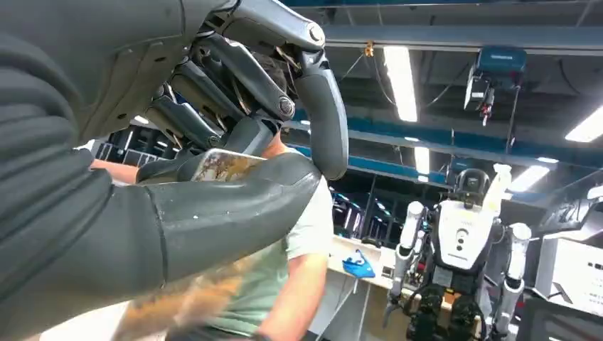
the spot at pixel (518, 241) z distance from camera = 181.7 centimetres
